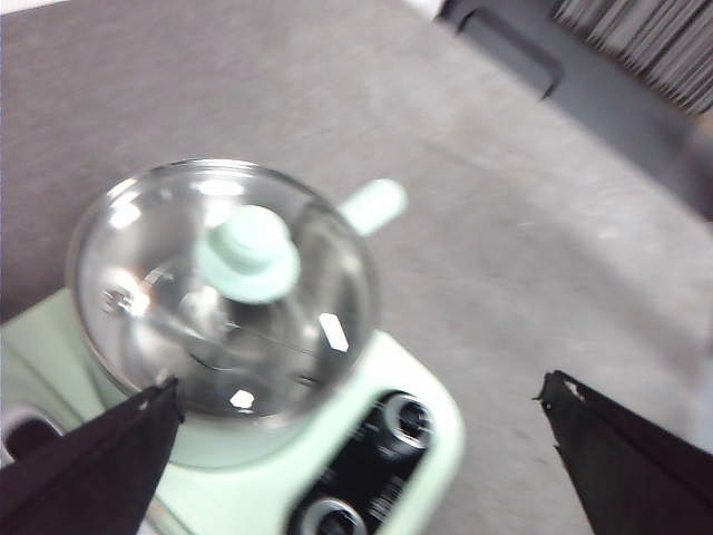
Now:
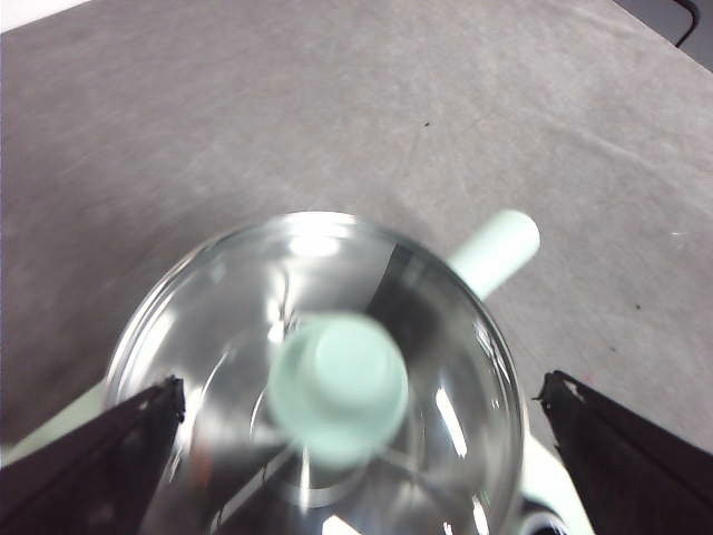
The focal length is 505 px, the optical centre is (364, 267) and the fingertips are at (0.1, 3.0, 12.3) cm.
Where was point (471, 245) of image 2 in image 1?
[353, 199]
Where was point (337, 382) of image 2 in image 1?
[245, 244]
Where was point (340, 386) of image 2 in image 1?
[248, 246]
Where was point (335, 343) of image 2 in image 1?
[245, 220]
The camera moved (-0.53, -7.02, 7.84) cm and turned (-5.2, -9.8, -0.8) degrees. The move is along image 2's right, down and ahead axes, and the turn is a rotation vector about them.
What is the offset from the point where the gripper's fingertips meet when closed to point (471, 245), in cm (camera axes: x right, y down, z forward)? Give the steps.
Match in image 1: (353, 199)
Lens distortion: small
Corrected for the turn = (353, 199) rotated by (5.2, 9.8, 0.8) degrees = (442, 151)
Disparity in y = 151 - 245 = -94 px
Pixels from centre = 151 - 267 = -116 px
Depth = (focal length * move down - pixels from centre * move ahead) / disparity = (505 * (-7.02) - (-116) * 7.84) / (-94) = (-3545.1 - (-909.44)) / (-94) = -2635.66 / (-94) = 28.0 cm
Right of the camera = (x - centre x) * depth / focal length = (471 - 364) * 28.0 / 505 = 5.9 cm
Down from the camera = (y - centre y) * depth / focal length = (245 - 267) * 28.0 / 505 = -1.2 cm
From the fingertips = (right, down, depth) - fingertips = (5.9, -1.2, 28.0) - (0.1, 3.0, 12.3) = (5.8, -4.2, 15.7) cm
Between the fingers? no
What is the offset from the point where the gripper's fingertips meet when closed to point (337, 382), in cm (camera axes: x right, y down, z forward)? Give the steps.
Match in image 1: (245, 244)
Lens distortion: small
Corrected for the turn = (245, 244) rotated by (5.2, 9.8, 0.8) degrees = (334, 198)
Disparity in y = 198 - 382 = -184 px
Pixels from centre = 198 - 267 = -69 px
Depth = (focal length * move down - pixels from centre * move ahead) / disparity = (505 * (-7.02) - (-69) * 7.84) / (-184) = (-3545.1 - (-540.96)) / (-184) = -3004.14 / (-184) = 16.3 cm
Right of the camera = (x - centre x) * depth / focal length = (337 - 364) * 16.3 / 505 = -0.9 cm
Down from the camera = (y - centre y) * depth / focal length = (382 - 267) * 16.3 / 505 = 3.7 cm
From the fingertips = (right, down, depth) - fingertips = (-0.9, 3.7, 16.3) - (0.1, 3.0, 12.3) = (-1.0, 0.7, 4.0) cm
Between the fingers? no
